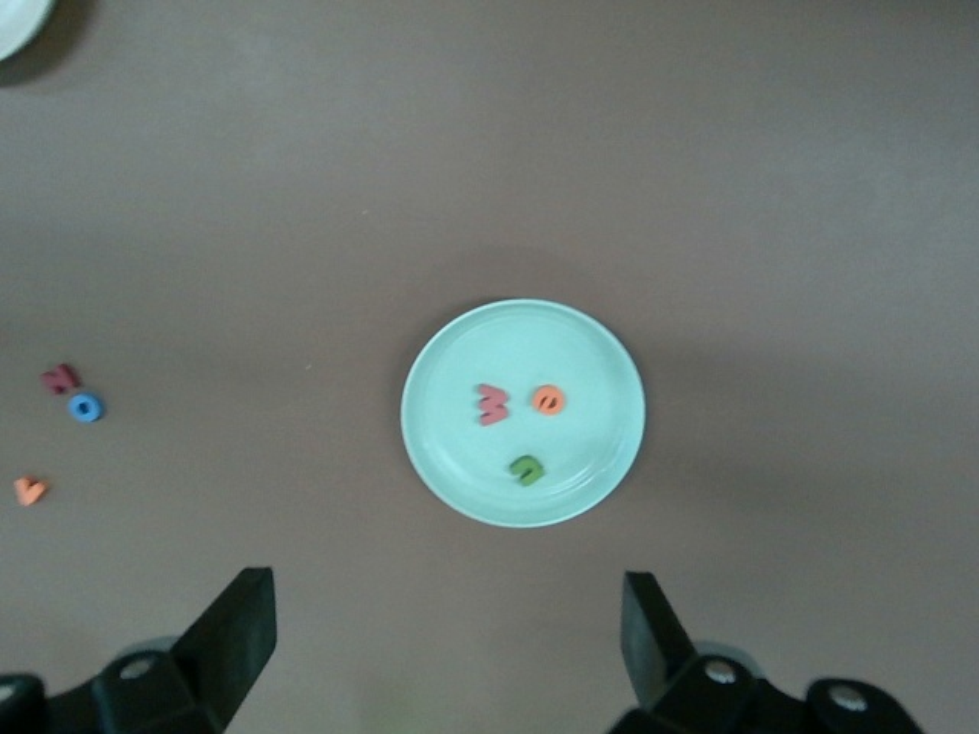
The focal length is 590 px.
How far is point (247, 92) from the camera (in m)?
0.447
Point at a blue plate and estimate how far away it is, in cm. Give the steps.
Location: (514, 347)
Edges: (401, 413), (644, 413)
Size in pixels = 644 - 401 = 243 px
Real size ≈ 19.8 cm
Depth = focal length × real size / size in pixels = 590 × 19.8 / 243 = 48.1 cm
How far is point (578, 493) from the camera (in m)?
0.512
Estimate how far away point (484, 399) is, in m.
0.499
